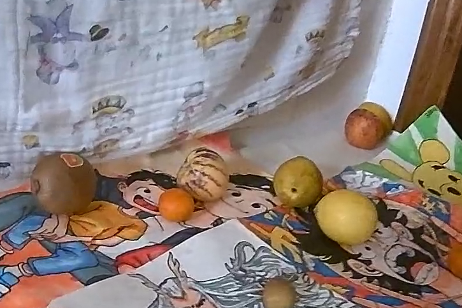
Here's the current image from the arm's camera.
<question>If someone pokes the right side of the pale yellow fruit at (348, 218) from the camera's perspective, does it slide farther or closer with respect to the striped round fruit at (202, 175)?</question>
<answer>Closer.</answer>
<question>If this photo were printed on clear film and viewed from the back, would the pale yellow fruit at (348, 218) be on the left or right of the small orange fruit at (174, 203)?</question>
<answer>Left.</answer>
